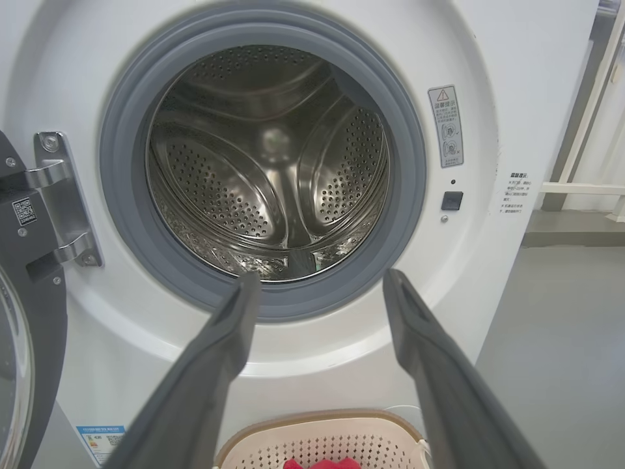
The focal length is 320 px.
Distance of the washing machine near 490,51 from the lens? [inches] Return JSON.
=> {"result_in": 10.2}
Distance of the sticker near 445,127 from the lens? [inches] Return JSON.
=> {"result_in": 11.9}
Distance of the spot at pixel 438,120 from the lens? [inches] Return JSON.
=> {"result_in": 11.8}
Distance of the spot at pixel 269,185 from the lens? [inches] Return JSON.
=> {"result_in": 26.4}
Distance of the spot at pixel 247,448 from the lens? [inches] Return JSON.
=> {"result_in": 17.0}
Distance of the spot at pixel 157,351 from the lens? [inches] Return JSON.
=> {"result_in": 15.0}
